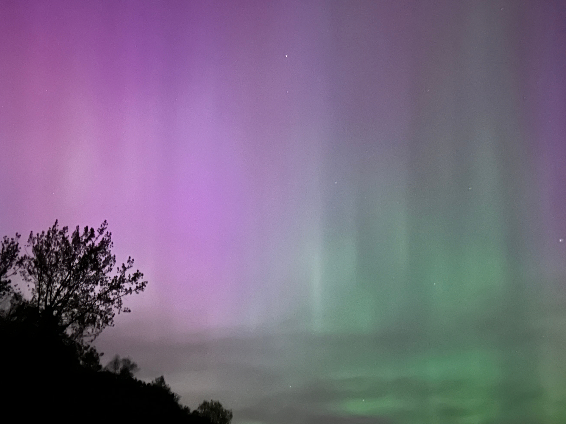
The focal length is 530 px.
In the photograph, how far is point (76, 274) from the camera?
1617 inches

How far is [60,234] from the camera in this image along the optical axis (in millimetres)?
41341

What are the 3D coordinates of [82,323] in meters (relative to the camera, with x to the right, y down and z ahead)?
(-15.63, 8.65, 40.69)

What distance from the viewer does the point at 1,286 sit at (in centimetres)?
3751

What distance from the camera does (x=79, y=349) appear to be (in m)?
39.5

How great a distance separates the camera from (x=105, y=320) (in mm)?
41069

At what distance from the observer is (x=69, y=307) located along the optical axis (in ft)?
133

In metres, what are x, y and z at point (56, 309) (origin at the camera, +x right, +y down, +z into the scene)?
(-17.46, 7.47, 40.13)

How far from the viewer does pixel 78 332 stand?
133 ft

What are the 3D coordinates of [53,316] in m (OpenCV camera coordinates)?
(-17.47, 7.93, 39.69)

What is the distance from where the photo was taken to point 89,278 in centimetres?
4130

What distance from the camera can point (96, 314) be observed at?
41.0 m
